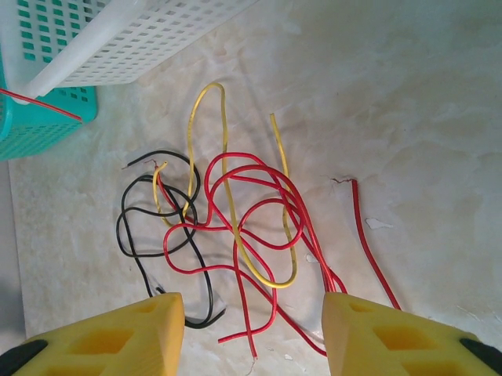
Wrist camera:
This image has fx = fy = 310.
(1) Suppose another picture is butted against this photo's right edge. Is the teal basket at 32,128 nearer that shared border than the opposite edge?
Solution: no
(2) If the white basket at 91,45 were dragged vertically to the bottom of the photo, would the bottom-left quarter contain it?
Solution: yes
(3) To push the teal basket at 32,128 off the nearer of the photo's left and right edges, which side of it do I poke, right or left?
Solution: right
